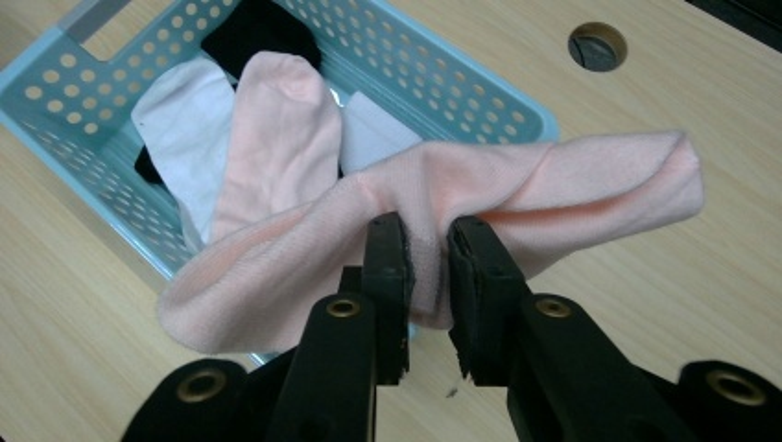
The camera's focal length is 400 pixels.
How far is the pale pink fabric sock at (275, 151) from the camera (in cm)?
26.9
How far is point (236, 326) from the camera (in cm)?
10.9
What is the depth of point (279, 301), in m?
0.12
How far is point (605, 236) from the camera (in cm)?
12.1
